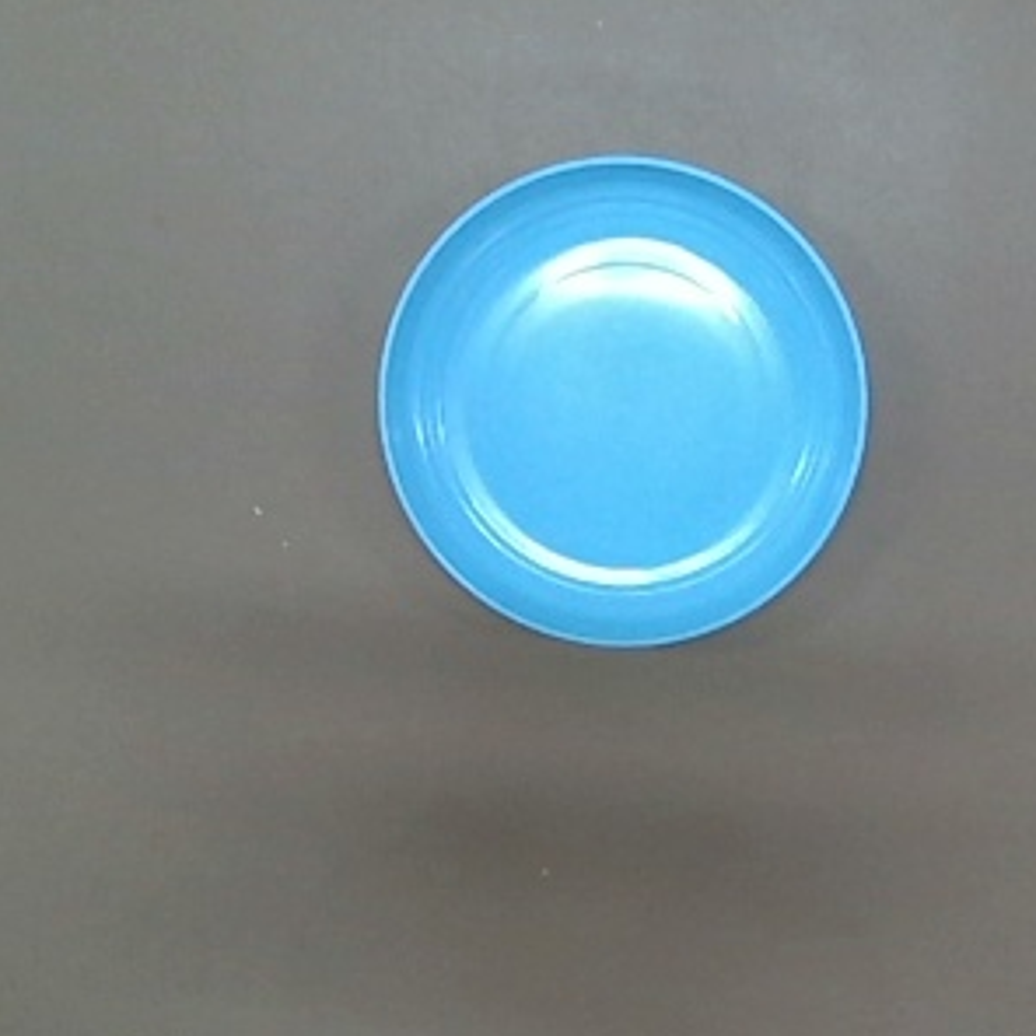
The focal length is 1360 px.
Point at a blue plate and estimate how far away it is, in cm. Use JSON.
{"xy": [624, 397], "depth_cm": 56.5}
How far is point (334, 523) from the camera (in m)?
0.58
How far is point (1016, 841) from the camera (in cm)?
60.9
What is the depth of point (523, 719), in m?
0.59
